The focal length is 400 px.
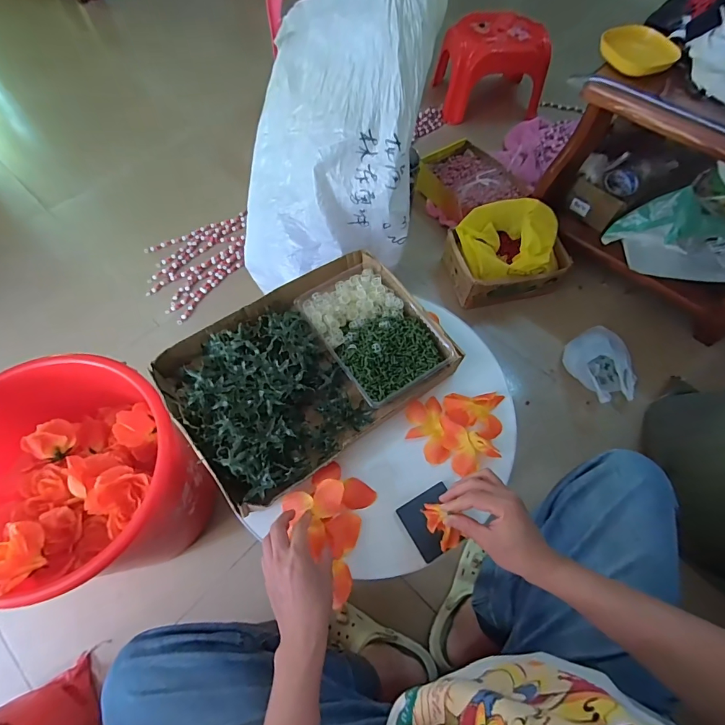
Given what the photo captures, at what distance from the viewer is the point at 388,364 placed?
64.3 cm

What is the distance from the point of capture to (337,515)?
1.835ft

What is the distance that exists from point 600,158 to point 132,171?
136.8cm

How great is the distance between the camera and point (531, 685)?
1.080 ft

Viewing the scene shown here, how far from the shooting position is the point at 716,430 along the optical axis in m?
0.65

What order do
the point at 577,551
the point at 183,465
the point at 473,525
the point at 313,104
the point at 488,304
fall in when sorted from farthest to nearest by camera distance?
1. the point at 488,304
2. the point at 313,104
3. the point at 183,465
4. the point at 577,551
5. the point at 473,525

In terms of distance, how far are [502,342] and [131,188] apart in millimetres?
1225

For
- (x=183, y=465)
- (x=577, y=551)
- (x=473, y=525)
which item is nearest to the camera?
(x=473, y=525)

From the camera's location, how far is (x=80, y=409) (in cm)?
71.8

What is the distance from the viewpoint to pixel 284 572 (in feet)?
1.47

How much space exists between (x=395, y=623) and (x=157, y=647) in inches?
18.50

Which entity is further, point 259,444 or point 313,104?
point 313,104

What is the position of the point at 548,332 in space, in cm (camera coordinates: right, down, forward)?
(53.2, -8.5, 114.5)

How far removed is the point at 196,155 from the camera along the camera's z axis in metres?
1.31

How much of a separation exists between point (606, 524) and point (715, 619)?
0.56 metres

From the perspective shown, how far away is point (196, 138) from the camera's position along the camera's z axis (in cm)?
133.4

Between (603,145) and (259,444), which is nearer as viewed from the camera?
(259,444)

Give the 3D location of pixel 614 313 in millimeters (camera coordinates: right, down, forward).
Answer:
(722, -141, 1149)

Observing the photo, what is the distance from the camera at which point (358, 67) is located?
73.8 cm

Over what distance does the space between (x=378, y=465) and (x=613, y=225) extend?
0.96 m

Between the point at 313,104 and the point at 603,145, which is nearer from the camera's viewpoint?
the point at 313,104

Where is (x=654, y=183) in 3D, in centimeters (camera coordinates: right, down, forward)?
(82.3, -50.4, 113.6)

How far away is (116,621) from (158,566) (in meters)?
0.13
